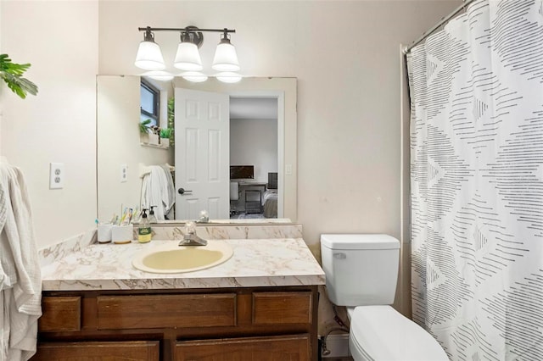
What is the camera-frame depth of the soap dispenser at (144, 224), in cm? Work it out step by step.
Opposite edges: (144, 209), (144, 243)
Actual span parallel to the image plane: about 19.2 cm
Apparent span = 243 - 209 = 34 px
Focal length: about 270 px
Depth = focal length * actual span / apparent span = 270 * 19.2 / 34 = 152.5 cm
